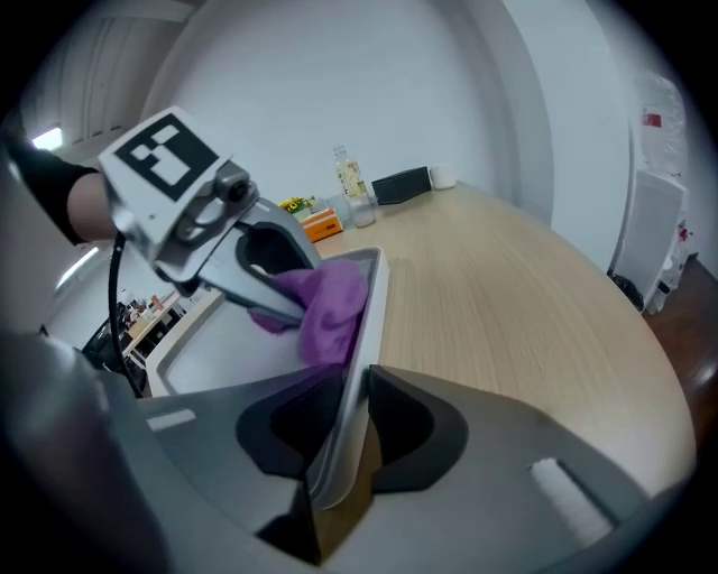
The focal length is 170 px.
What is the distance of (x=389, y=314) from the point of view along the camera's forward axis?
164 mm

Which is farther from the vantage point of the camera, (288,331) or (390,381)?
(288,331)

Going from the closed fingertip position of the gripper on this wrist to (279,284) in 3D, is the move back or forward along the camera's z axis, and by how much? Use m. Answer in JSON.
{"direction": "forward", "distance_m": 0.034}

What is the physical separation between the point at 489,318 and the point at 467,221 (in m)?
0.235

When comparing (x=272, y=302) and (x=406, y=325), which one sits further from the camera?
(x=406, y=325)

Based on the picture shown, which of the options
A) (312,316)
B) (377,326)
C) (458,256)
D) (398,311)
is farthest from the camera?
(458,256)

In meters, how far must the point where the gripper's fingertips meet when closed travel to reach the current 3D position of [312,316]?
0.041

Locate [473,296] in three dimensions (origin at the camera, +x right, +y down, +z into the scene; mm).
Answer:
(108, 11, 142)

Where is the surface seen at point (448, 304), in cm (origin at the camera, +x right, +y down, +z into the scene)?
(8.3, 1.8, 14.7)

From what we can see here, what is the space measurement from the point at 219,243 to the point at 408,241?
26.6 centimetres

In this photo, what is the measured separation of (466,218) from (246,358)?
16.21 inches

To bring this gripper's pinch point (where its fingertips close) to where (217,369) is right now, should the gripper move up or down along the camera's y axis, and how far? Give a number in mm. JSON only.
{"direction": "down", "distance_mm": 47}

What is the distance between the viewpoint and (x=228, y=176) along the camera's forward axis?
0.085m

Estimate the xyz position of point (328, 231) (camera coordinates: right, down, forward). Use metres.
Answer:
(-0.092, -0.156, 0.479)

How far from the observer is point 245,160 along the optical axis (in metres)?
0.755

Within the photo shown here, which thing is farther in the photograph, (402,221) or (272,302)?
(402,221)

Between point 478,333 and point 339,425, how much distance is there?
11.8 centimetres

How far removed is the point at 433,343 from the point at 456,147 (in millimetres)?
864

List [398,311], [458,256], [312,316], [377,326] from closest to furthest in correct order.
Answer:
[312,316], [377,326], [398,311], [458,256]

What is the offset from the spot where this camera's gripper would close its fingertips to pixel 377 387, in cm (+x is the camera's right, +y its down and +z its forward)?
(1.8, 0.8, -1.6)

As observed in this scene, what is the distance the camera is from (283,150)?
715mm

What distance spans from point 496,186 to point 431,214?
1.996ft

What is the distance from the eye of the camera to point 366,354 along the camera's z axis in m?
0.116

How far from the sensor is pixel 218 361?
16.0 cm

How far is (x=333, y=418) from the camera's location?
0.089 meters

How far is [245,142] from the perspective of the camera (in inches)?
27.10

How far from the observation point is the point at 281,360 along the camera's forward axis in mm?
143
